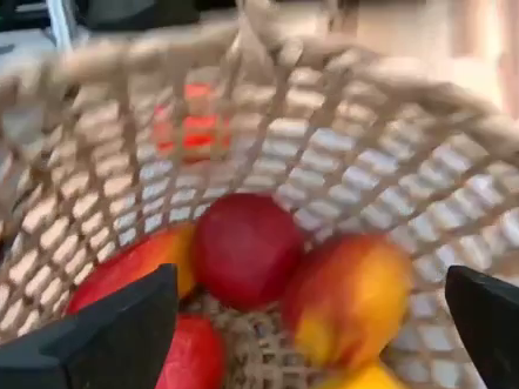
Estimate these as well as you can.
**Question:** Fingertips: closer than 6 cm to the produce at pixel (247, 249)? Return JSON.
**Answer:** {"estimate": false}

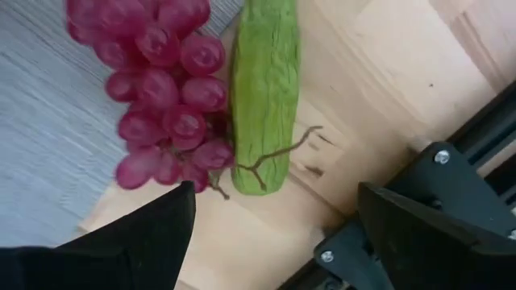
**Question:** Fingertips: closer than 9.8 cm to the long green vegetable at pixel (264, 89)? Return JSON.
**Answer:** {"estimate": true}

